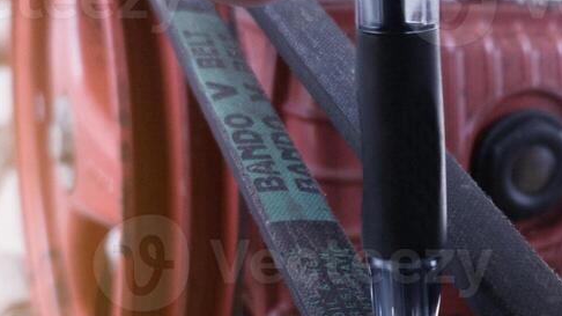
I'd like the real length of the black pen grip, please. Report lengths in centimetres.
3.6 cm.
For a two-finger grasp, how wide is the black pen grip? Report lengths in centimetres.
1.3 cm.
